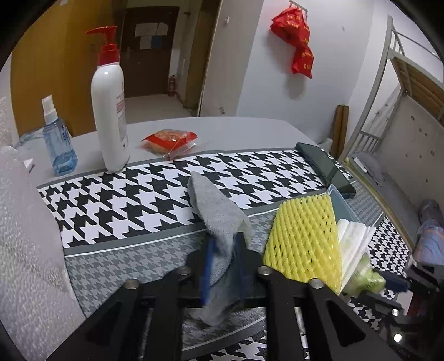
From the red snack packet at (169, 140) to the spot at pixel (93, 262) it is 7.8 inches.
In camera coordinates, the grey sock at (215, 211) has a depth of 5.4 inches.
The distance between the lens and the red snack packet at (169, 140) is 9.6 inches.
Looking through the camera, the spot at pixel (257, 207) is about 8.2 inches away.
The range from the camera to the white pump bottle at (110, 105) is 5.7 inches.
